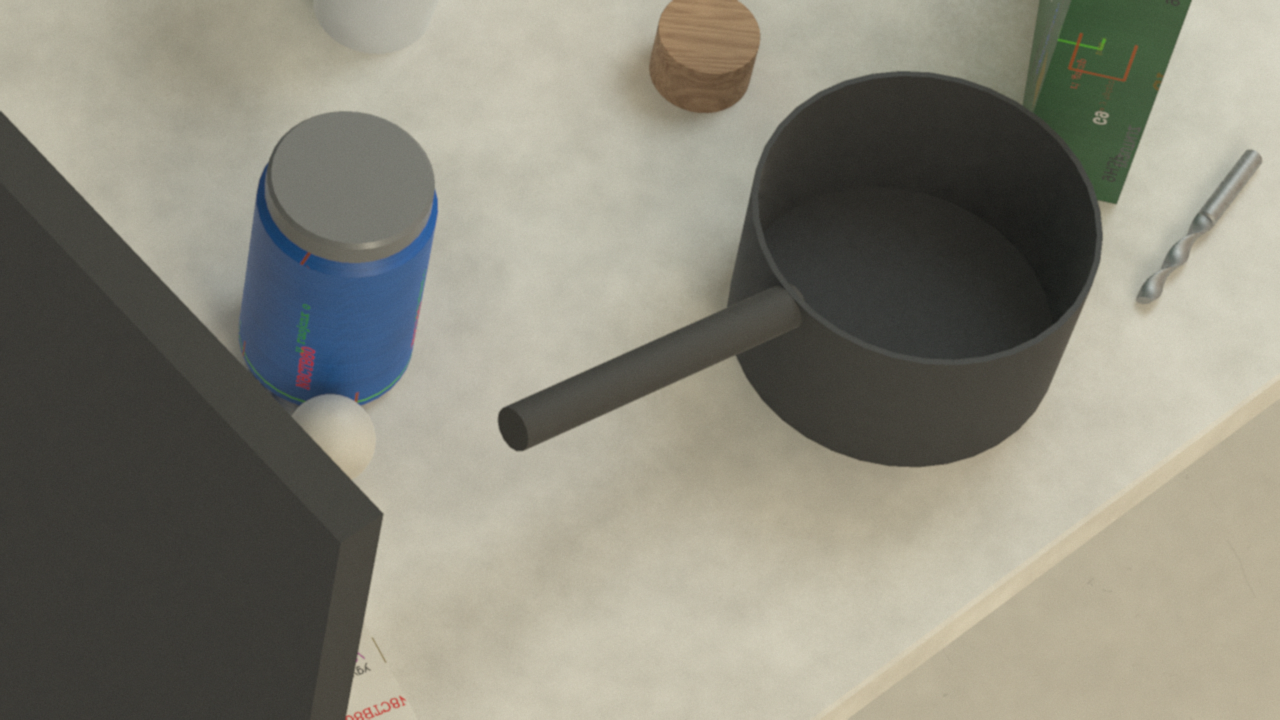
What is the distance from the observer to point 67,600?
6.986 ft

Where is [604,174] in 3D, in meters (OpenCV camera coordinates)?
(-0.018, -0.092, 2.667)

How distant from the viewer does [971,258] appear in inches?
104.89

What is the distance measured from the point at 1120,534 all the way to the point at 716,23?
110.9 centimetres

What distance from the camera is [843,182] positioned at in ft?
8.76

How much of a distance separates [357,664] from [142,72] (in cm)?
35.9

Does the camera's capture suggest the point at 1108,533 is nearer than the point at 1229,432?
No

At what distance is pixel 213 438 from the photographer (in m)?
1.94

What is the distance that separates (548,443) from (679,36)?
0.23 metres

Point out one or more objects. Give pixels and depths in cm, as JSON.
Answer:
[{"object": "jar", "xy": [338, 258], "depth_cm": 246.1}, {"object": "pot", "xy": [884, 278], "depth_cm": 265.0}]

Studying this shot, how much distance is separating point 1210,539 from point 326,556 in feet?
6.17

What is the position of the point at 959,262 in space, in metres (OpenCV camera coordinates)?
(0.158, -0.048, 2.662)

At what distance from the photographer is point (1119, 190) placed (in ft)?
8.82

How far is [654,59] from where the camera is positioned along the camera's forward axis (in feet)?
8.83

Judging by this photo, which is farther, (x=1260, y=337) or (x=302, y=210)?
(x=1260, y=337)

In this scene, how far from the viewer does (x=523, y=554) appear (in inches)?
100.00

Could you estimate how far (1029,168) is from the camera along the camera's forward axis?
2627 millimetres

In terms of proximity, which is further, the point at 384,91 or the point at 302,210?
the point at 384,91
